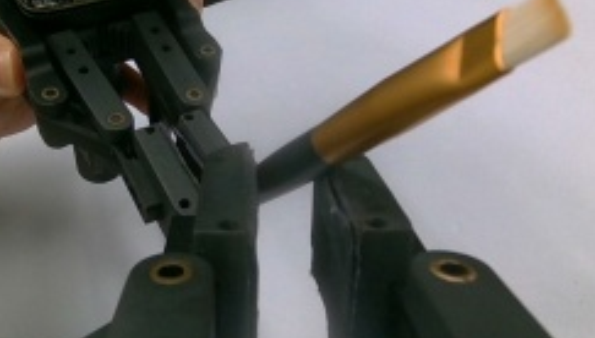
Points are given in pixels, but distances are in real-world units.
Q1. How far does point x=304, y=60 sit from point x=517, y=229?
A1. ~19.1 cm

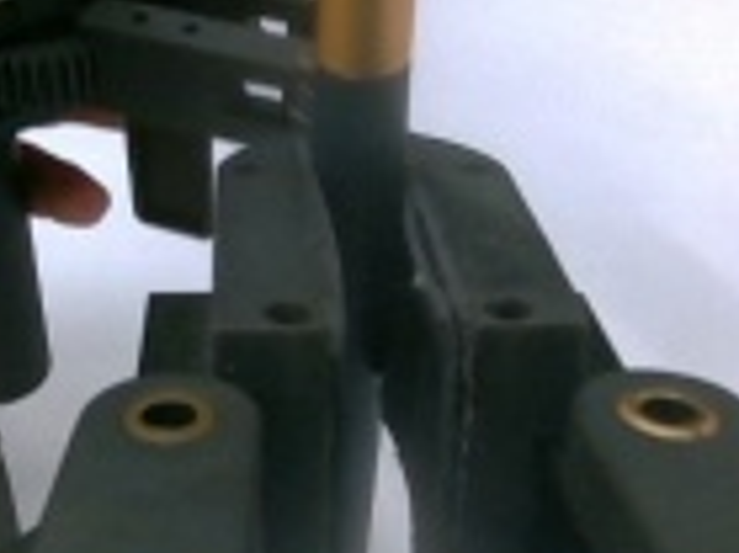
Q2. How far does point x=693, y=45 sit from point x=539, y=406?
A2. ~34.3 cm

